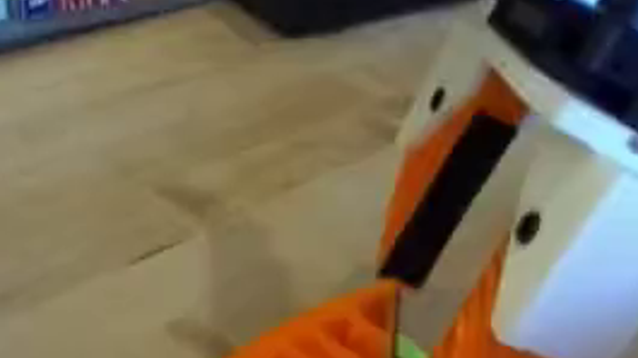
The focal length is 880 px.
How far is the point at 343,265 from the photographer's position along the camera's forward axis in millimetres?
446

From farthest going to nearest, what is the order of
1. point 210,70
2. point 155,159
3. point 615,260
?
point 210,70 → point 155,159 → point 615,260

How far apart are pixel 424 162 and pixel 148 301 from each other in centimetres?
15.6

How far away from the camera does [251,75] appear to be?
0.606 meters

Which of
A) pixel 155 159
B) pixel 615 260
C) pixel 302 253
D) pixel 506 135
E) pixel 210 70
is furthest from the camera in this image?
pixel 210 70

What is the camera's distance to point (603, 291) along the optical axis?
0.217 meters

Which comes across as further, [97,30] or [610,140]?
[97,30]

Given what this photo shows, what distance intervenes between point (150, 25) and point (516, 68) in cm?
45.0

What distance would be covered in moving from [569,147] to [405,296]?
21.0cm

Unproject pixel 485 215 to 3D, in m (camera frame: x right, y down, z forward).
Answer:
(0.096, 0.021, 0.500)

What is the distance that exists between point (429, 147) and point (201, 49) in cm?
33.6

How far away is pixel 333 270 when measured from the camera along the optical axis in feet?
1.450

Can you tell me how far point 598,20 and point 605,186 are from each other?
4.3 centimetres

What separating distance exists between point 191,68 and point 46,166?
149mm

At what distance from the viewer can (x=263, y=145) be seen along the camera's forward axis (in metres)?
0.534

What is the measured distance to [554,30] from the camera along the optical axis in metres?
0.238

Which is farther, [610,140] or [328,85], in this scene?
[328,85]

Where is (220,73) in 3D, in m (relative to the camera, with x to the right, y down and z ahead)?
(-0.065, -0.070, 0.604)

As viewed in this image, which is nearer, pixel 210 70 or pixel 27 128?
pixel 27 128

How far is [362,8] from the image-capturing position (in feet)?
2.249

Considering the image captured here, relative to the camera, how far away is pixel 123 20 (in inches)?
25.64

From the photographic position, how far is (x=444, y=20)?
729 mm

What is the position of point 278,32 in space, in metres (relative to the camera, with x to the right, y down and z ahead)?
(-0.029, -0.108, 0.667)
